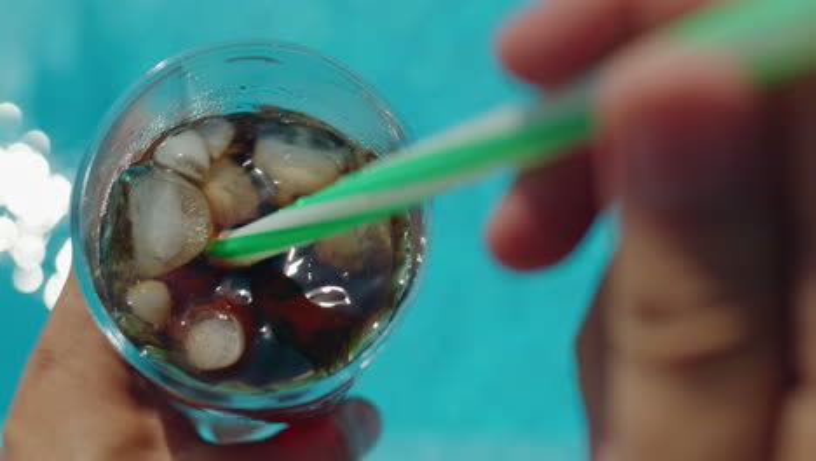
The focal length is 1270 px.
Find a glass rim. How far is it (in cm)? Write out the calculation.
Pixel: (185, 379)
Opposite edges: (217, 44), (241, 407)
Size in pixels = √((241 − 217)² + (407 − 44)²) = 364 px
Real size ≈ 7.9 cm
Distance from the camera = focal length × real size ÷ size in pixels = 1270 × 7.9 ÷ 364 = 27.6 cm
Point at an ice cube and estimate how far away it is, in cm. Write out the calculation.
Pixel: (166, 222)
Opposite edges: (166, 172), (166, 271)
Size in pixels = 271 − 172 = 99 px
Real size ≈ 2.2 cm
Distance from the camera = focal length × real size ÷ size in pixels = 1270 × 2.2 ÷ 99 = 28.2 cm
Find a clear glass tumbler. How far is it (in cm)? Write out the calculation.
Pixel: (218, 98)
Opposite edges: (225, 440), (236, 46)
Size in pixels = √((236 − 225)² + (440 − 46)²) = 394 px
Real size ≈ 9.3 cm
Distance from the camera = focal length × real size ÷ size in pixels = 1270 × 9.3 ÷ 394 = 30.0 cm
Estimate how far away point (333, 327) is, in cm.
28.5
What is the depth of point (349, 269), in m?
0.29
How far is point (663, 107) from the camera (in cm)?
17.8
